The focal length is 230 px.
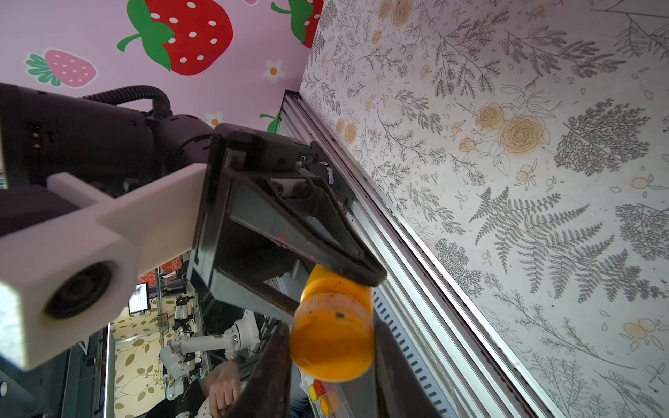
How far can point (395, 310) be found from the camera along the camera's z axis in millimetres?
418

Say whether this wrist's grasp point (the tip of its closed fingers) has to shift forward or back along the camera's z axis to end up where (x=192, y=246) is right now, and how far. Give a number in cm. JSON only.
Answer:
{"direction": "forward", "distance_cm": 3.8}

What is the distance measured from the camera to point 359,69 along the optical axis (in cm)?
45.6

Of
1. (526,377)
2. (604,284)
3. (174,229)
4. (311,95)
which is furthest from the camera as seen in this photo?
(311,95)

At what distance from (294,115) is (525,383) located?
2.219 feet

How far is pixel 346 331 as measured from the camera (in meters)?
0.080

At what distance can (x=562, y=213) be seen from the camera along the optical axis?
240mm

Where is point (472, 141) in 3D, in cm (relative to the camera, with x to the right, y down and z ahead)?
(18.5, -7.7, 30.4)

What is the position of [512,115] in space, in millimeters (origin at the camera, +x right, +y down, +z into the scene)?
(209, -96, 269)

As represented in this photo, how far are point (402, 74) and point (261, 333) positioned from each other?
968 millimetres

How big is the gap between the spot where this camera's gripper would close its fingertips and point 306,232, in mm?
42

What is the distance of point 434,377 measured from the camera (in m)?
0.366

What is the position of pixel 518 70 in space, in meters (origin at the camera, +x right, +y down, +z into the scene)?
(0.211, -0.140, 0.261)

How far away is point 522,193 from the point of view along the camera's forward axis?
266mm

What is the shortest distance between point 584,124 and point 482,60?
0.416 feet

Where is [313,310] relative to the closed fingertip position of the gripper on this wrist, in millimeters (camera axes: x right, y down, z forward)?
(-7, -16, -12)

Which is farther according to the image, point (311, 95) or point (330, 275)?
point (311, 95)

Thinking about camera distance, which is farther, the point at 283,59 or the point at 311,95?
the point at 283,59

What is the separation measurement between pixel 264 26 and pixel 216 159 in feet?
1.965

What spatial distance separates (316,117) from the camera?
60.7 cm

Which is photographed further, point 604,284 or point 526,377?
point 526,377

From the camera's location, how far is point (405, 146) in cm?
38.5

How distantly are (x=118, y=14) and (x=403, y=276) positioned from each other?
695 mm

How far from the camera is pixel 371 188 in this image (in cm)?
45.9

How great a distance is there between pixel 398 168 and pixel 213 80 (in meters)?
0.512

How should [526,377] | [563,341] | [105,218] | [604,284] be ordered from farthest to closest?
[526,377], [563,341], [604,284], [105,218]

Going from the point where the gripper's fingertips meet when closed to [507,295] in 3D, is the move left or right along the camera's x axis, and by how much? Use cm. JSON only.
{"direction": "right", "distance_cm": 21.4}
